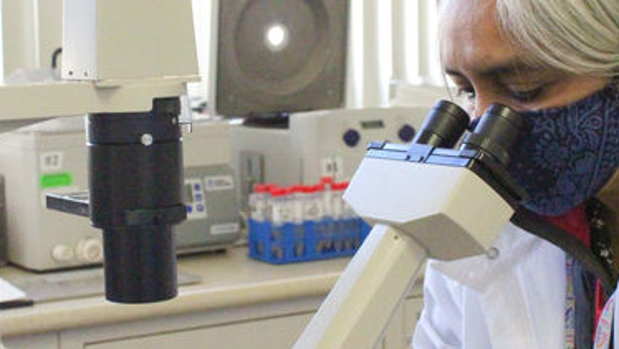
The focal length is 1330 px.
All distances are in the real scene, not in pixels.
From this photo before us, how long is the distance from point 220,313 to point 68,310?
0.31 m

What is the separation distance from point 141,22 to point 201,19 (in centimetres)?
244

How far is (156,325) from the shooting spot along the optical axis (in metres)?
2.30

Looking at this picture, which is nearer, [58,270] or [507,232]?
[507,232]

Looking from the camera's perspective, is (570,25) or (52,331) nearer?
(570,25)

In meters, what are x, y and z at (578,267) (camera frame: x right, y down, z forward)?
(0.29, 0.10, 1.44)

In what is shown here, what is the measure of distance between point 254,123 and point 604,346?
5.76 feet

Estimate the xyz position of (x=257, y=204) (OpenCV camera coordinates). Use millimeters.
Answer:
(-103, 59, 2633)

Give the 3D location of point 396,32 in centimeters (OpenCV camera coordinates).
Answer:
(24, -39, 369)

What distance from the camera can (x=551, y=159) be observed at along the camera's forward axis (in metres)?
1.28

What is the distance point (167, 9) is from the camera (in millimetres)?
963

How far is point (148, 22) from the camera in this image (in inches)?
37.7

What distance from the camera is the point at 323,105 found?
9.91ft

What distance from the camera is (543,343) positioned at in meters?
1.42

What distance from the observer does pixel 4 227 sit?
256cm

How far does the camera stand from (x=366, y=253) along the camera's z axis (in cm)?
103

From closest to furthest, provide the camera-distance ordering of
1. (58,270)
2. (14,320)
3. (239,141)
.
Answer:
1. (14,320)
2. (58,270)
3. (239,141)

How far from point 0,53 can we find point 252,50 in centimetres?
62

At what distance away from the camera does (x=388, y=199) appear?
1.04m

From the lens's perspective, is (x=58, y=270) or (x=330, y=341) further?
(x=58, y=270)

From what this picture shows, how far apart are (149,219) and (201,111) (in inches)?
79.6

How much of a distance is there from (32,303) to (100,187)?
1302 mm

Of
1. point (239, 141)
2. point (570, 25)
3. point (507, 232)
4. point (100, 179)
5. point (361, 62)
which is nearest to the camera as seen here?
point (100, 179)
